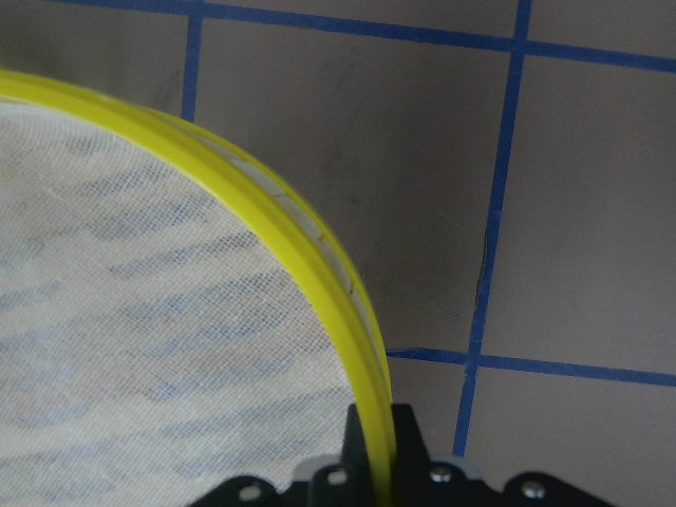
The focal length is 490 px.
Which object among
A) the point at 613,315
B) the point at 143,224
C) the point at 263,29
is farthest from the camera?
the point at 613,315

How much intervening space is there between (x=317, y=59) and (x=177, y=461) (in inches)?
11.35

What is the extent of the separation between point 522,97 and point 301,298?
11.28 inches

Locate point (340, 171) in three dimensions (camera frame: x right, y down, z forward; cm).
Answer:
(-0.3, -5.9, 36.9)

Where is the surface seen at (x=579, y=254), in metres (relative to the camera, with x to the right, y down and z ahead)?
(0.182, 0.003, 0.378)

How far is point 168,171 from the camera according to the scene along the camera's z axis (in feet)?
0.485

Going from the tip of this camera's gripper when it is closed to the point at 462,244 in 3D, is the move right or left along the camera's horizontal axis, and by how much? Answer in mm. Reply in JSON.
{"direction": "right", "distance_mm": 80}

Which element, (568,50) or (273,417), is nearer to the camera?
(273,417)

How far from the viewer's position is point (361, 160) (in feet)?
1.206

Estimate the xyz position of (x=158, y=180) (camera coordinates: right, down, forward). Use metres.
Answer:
(-0.057, -0.021, 0.149)

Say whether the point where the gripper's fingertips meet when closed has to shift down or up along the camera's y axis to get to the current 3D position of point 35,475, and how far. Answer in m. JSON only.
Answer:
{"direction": "down", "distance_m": 0.020}

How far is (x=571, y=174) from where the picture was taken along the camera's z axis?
36.9 cm

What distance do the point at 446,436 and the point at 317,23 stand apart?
336mm

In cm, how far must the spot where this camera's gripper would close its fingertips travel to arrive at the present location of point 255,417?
4.0

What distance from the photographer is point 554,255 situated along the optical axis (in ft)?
1.239

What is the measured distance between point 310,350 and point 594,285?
0.307 metres

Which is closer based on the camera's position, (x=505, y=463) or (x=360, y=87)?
(x=360, y=87)

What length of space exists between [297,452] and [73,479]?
0.269 feet

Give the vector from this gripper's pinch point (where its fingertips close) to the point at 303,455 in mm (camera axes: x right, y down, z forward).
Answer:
(-24, 7, 0)

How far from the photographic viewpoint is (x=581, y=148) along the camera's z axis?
0.367 m

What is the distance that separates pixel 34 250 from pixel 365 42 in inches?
10.86

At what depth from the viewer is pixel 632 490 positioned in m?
0.405

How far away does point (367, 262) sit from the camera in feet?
1.240

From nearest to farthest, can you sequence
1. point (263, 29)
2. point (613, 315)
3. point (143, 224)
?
point (143, 224) < point (263, 29) < point (613, 315)

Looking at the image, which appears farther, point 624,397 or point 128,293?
point 624,397

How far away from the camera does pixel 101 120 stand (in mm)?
116

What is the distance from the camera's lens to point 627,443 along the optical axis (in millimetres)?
399
